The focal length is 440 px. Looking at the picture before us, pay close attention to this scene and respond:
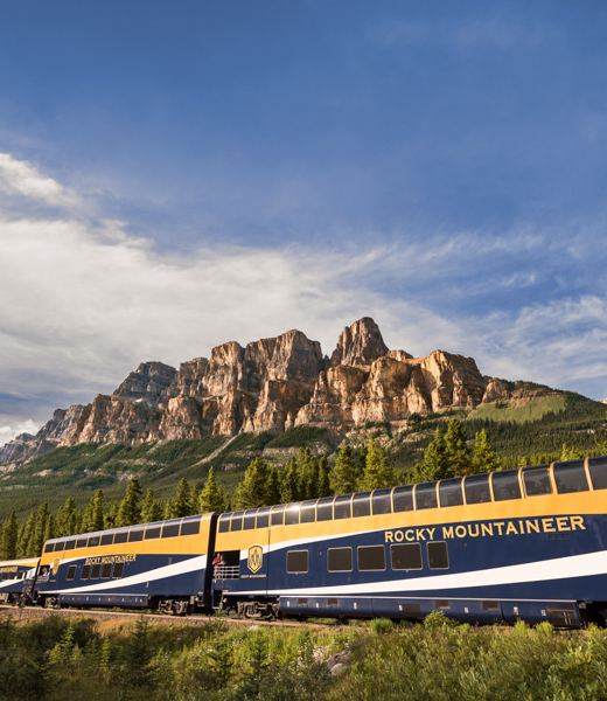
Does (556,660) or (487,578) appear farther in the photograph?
(487,578)

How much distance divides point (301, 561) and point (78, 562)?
24581 millimetres

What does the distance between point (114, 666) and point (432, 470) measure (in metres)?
43.9

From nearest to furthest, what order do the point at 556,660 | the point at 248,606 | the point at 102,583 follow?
the point at 556,660 < the point at 248,606 < the point at 102,583

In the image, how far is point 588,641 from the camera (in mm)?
10289

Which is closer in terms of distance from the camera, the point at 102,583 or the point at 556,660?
the point at 556,660

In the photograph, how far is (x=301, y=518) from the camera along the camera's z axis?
24078 mm

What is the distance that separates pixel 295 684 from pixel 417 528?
31.3 feet

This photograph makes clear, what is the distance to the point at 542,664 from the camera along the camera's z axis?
32.7 ft

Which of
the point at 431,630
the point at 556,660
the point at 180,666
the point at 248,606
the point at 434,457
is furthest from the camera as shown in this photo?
the point at 434,457

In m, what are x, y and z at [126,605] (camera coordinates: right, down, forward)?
(-12.65, 18.25, 31.83)

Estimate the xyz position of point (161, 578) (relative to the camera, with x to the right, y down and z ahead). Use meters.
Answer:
(-9.52, 15.31, 29.84)

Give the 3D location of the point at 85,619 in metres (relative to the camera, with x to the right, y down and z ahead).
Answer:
(-14.35, 17.74, 29.33)

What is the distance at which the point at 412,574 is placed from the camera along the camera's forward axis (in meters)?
19.4

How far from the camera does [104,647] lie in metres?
20.3

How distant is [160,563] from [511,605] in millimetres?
22638

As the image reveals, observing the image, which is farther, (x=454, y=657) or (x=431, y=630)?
(x=431, y=630)

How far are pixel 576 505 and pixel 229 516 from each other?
19.4 meters

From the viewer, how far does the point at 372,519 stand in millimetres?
21312

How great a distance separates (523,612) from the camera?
16672 mm

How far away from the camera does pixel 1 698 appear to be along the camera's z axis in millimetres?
13547

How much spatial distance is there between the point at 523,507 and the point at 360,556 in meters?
7.86

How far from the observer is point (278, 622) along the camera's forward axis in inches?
899
